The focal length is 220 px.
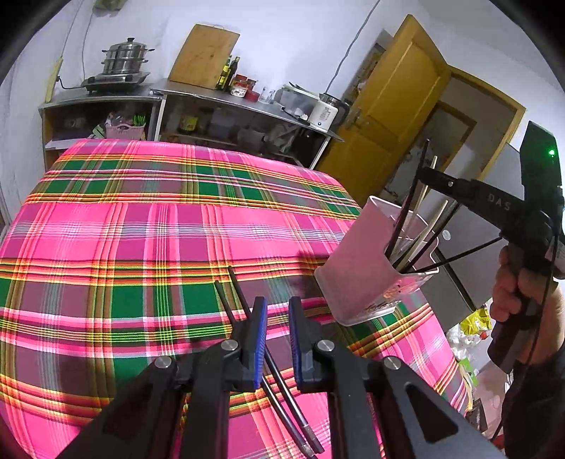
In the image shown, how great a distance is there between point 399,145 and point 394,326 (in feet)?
6.23

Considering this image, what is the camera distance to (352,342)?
251 mm

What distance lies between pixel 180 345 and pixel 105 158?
1.238 ft

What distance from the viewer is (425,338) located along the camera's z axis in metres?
0.31

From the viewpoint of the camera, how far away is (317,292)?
291 mm

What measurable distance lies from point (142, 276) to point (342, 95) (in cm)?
191.2

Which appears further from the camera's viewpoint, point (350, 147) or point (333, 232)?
point (350, 147)

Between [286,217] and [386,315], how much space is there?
24.1 cm

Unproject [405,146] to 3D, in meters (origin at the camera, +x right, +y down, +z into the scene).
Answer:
(1.182, -0.948, 1.631)

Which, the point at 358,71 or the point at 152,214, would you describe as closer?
the point at 152,214

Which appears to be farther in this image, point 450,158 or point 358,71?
point 450,158

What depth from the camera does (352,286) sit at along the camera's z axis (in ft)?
0.83

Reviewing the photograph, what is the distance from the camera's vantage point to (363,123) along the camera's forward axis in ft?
4.31

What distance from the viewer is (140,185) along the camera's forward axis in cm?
28.3

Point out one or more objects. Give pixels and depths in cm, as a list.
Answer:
- pink utensil holder [357, 268]: 24.8 cm
- plaid tablecloth [141, 230]: 23.4 cm

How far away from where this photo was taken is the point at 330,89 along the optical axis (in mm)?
1370

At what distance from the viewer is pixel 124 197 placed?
0.25m

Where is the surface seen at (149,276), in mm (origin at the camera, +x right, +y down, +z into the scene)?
(-141, 31, 203)
